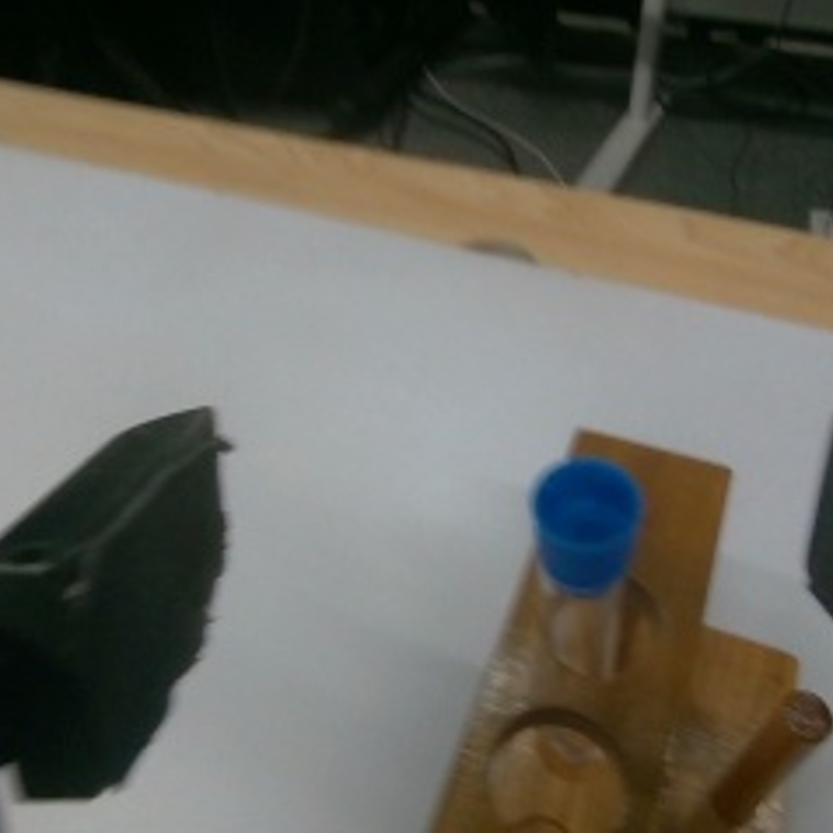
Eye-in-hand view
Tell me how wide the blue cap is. 1.5 centimeters
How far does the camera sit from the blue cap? 11.4 centimeters
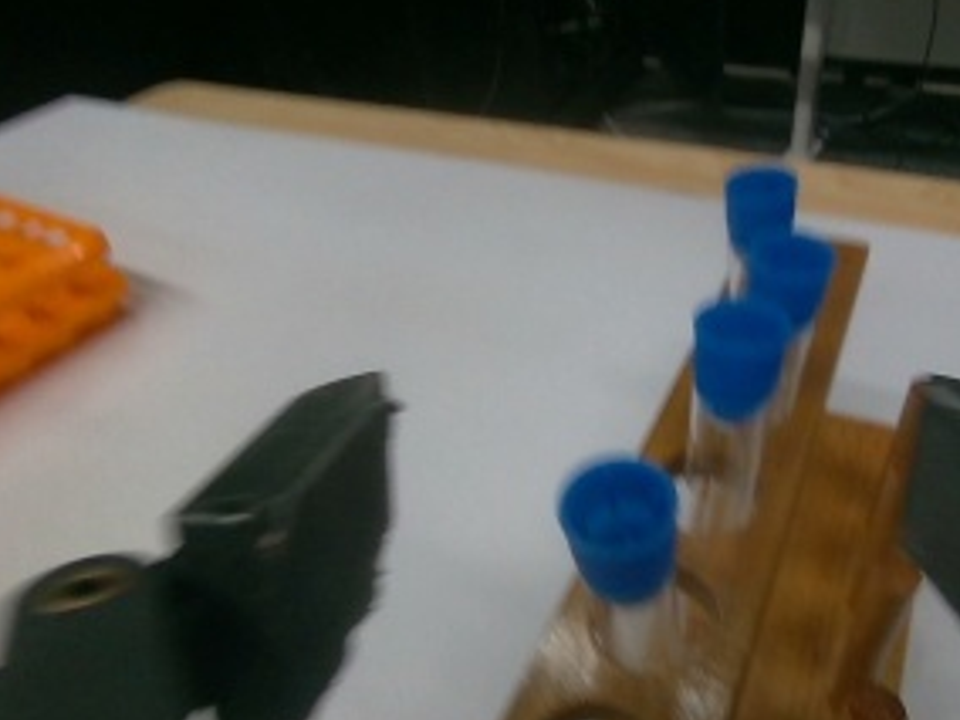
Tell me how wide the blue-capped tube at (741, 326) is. 1.3 centimeters
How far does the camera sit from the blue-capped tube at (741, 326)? 12.8 centimeters
